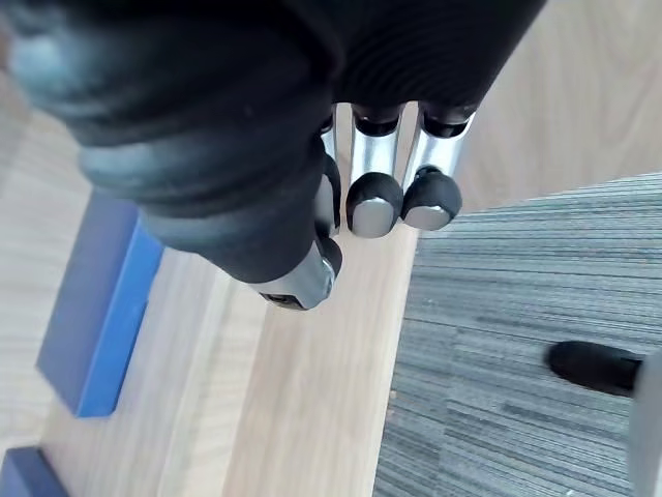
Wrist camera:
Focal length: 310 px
closer to camera (the fist at (x=379, y=198) vs point (x=561, y=37)): fist at (x=379, y=198)
farthest of point (x=603, y=53) and point (x=352, y=100): point (x=603, y=53)
point (x=580, y=478) z-depth (mm): 451
